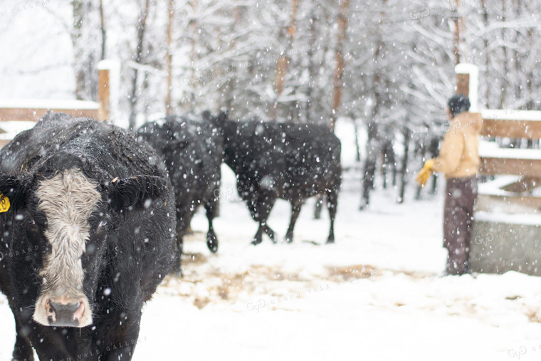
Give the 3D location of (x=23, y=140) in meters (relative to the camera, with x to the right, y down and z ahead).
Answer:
(-1.78, -0.29, 3.53)

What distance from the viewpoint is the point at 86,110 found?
704 centimetres

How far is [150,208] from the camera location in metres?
2.96

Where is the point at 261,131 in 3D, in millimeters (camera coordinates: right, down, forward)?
(-153, -847, 8430)

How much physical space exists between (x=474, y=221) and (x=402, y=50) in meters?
12.1

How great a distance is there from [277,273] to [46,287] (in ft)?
13.5

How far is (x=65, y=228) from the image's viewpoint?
7.64 ft

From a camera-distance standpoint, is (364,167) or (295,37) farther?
(364,167)

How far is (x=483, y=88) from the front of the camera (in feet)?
48.4

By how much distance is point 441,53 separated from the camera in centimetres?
1546

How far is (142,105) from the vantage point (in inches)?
674

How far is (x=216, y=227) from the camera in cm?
956

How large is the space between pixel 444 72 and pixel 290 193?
808cm

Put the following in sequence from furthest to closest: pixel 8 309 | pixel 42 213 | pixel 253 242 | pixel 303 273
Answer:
1. pixel 253 242
2. pixel 303 273
3. pixel 8 309
4. pixel 42 213

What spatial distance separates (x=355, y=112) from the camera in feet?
62.5

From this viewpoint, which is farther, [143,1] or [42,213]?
[143,1]

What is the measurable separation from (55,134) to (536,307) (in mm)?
4398

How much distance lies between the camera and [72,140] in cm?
284

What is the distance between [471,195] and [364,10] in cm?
914

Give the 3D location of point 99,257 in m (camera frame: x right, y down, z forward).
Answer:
(-0.87, 0.39, 2.48)

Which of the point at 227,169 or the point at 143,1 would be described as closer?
the point at 143,1

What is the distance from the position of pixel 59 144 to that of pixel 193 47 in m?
10.9

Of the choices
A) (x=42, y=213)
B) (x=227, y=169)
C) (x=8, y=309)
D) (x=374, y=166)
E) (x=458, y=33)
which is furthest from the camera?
(x=227, y=169)
